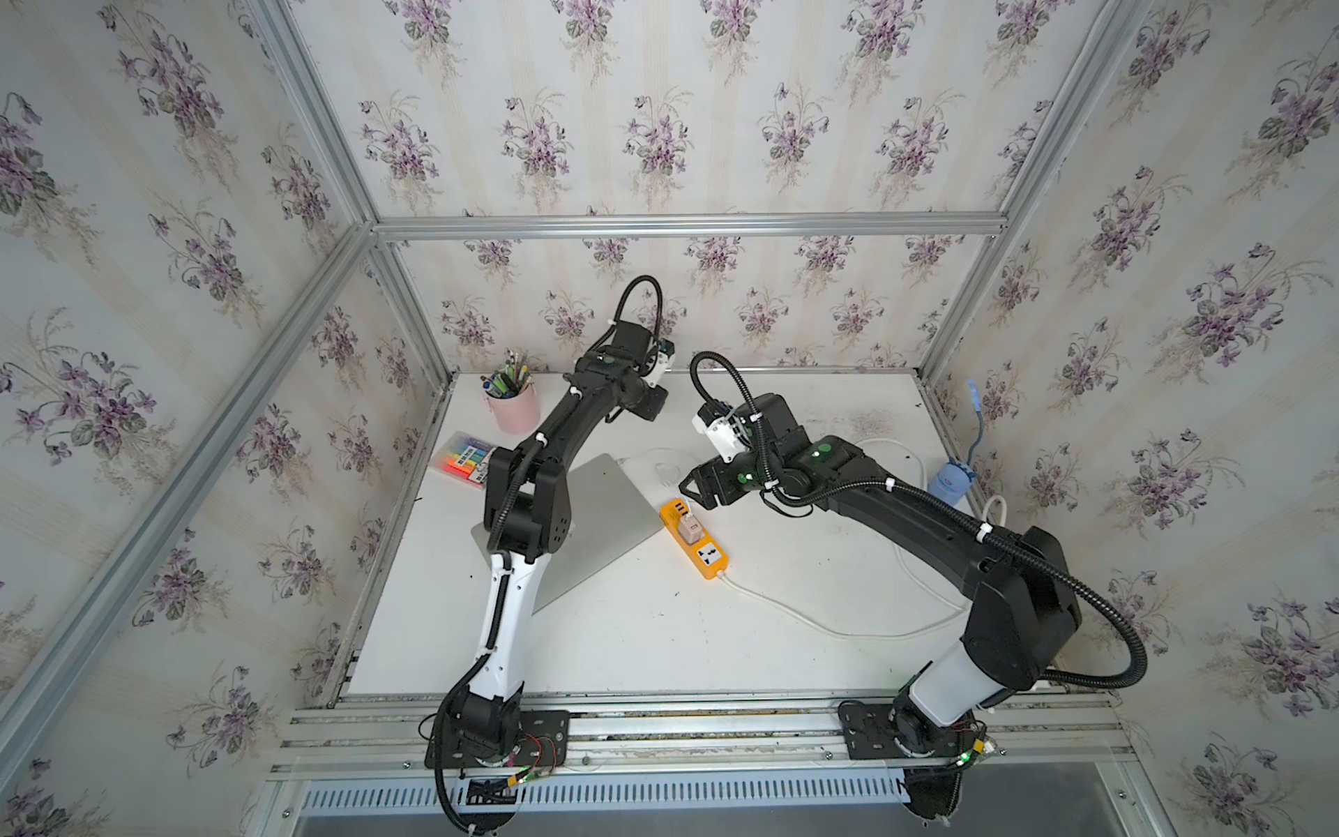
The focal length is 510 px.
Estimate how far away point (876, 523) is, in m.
0.548
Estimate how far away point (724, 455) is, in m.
0.733
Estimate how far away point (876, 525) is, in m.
0.550
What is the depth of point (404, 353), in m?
1.093
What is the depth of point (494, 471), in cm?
60.9
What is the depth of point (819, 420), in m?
1.139
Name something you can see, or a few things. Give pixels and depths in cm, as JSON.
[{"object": "orange power strip", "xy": [707, 556], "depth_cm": 89.3}, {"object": "white charger adapter", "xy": [691, 528], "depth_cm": 87.6}, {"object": "colourful sticky note pad", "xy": [459, 455], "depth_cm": 104.6}, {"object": "silver laptop", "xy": [603, 496], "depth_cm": 100.8}, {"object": "white power strip cord", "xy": [738, 586], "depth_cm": 88.8}, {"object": "pens in cup", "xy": [515, 379], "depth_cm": 105.0}]
